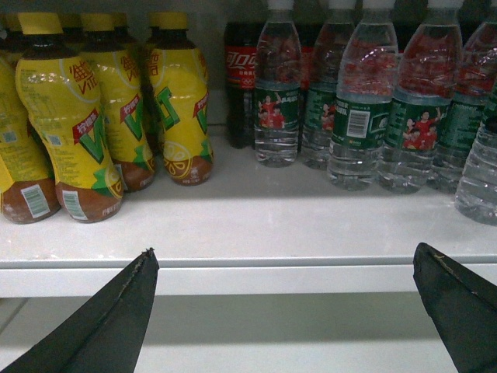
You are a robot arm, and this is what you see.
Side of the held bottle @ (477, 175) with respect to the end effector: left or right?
right
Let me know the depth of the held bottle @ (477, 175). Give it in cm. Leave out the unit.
33.1
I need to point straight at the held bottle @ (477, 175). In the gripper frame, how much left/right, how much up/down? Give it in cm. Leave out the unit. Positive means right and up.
23.1, -8.0
